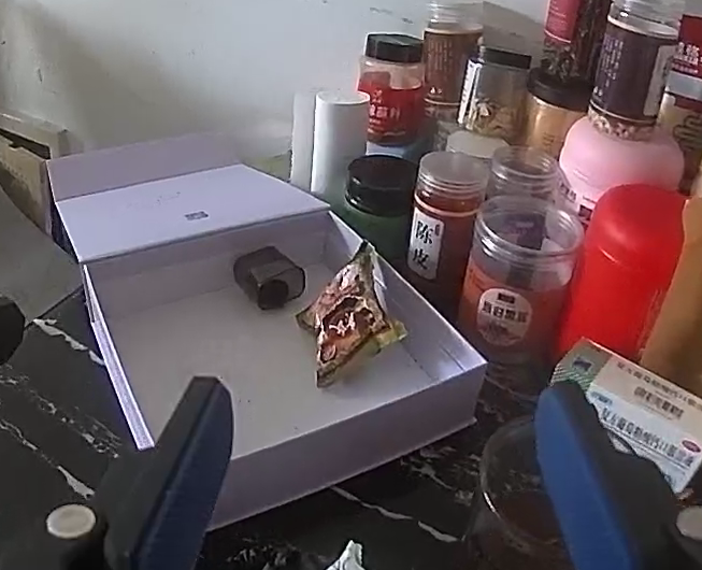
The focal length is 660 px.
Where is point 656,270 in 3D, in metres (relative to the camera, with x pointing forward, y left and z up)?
(0.416, -0.208, 0.006)

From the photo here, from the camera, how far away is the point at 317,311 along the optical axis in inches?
20.50

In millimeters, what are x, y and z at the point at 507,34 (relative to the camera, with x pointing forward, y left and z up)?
(636, -163, 259)

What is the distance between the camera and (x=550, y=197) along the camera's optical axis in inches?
21.02

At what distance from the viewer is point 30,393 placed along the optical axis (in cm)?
46.2

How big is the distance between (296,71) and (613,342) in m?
0.515

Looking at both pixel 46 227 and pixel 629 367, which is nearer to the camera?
pixel 629 367

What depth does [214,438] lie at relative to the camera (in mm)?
106

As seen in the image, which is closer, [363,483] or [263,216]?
[363,483]

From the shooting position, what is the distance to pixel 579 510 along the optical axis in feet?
0.304

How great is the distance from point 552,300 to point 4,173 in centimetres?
106.6

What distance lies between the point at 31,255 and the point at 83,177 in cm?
43.6

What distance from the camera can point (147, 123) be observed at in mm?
942

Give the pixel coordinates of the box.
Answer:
(237, 378)

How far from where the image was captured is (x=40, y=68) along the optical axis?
39.47 inches

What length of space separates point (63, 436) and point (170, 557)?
1.322 ft

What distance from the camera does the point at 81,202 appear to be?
66.3 centimetres

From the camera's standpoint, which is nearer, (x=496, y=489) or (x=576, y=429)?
(x=576, y=429)
